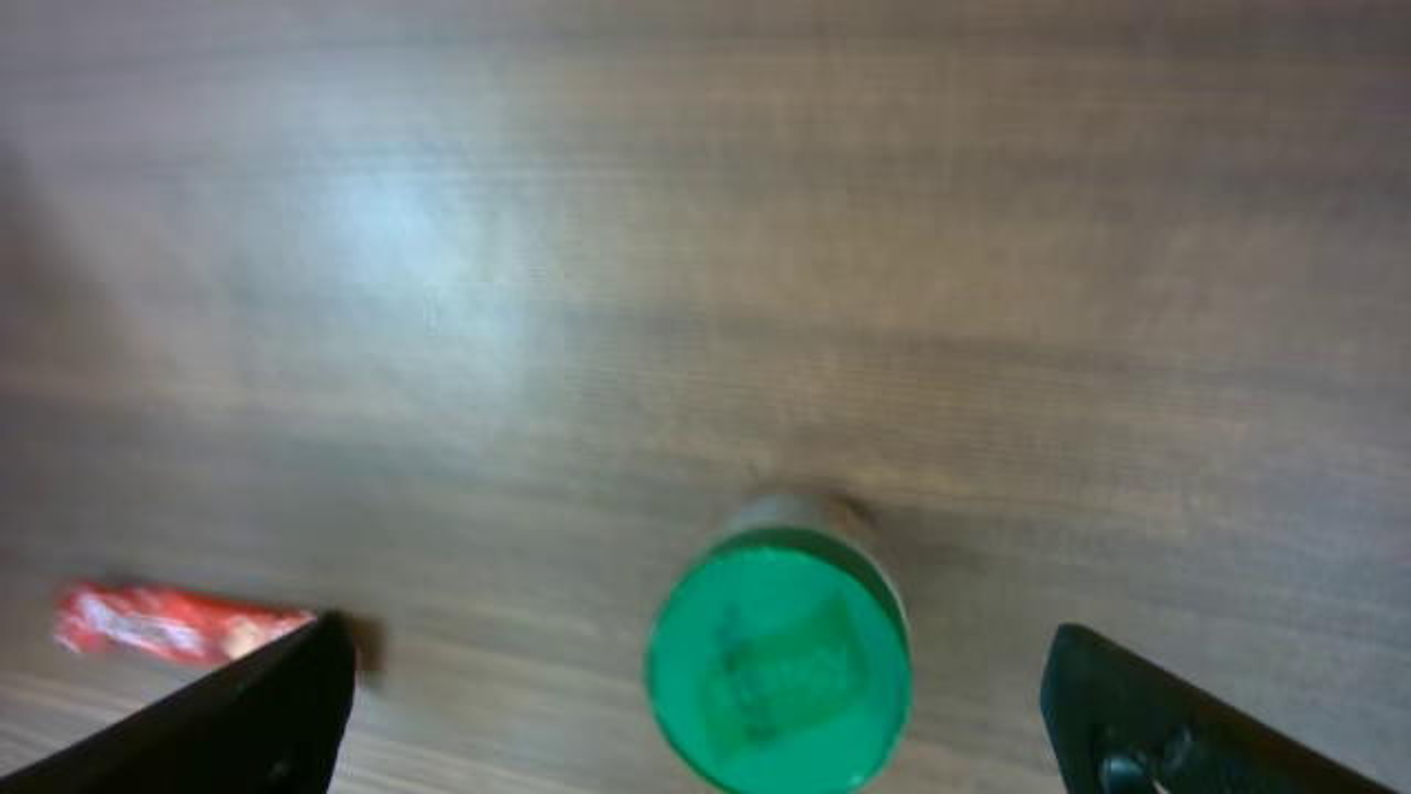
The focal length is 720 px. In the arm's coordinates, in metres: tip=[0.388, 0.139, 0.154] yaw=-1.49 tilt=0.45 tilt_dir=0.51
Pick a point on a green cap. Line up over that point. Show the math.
Green cap: pixel (777, 653)
Going straight down, the gripper lands at: (757, 548)
Error right in the image ~ 0.004 m
Error up in the image ~ -0.023 m
Image right, in the arm's axes = (cos(yaw), sin(yaw)) = (cos(-1.49), sin(-1.49)) = (0.081, -0.997)
Image up, in the arm's axes = (-sin(yaw), cos(yaw)) = (0.997, 0.081)
Move = error right * image right + error up * image up = 0.004 * (0.081, -0.997) + (-0.023) * (0.997, 0.081) = (-0.023, -0.006) m
Goal = tip + move = (0.388, 0.139) + (-0.023, -0.006) = (0.365, 0.133) m
Distance to move = sqrt((-0.023)**2 + (-0.006)**2) = 0.024 m
Lined up already (within 0.02 m)? 0.024 >= 0.02, so no
